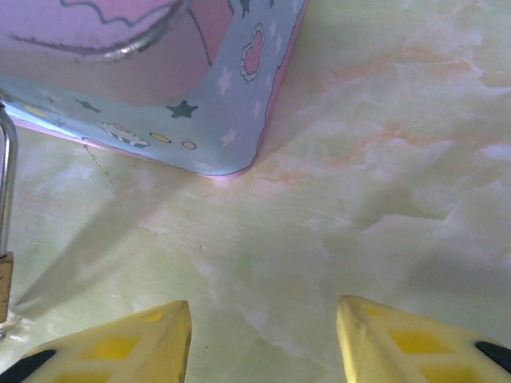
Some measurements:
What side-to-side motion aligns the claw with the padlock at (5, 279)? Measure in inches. Left by 3.7 in
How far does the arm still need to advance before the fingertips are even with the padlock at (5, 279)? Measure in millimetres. 20 mm
